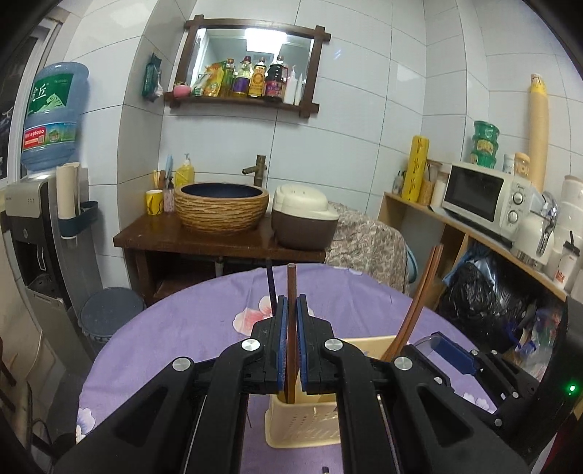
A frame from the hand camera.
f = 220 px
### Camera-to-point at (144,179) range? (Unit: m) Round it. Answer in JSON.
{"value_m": 0.83}

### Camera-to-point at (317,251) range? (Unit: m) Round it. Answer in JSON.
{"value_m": 0.78}

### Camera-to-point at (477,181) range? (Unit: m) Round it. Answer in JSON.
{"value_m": 0.67}

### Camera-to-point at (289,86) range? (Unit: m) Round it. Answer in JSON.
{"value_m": 0.85}

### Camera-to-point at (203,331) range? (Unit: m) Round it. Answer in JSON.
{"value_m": 0.35}

